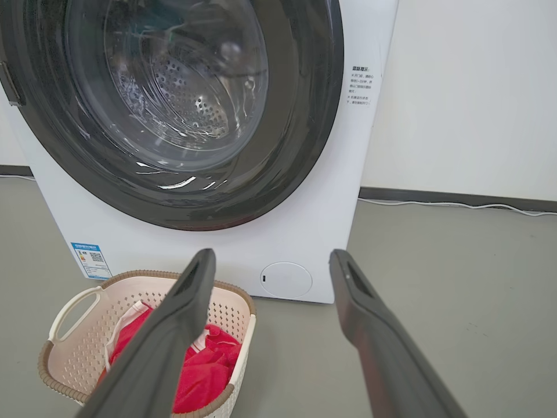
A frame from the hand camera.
The point at x=382, y=27 from the point at x=53, y=64, distance in cm? Digits only. 43.2
Can you see the basket? yes
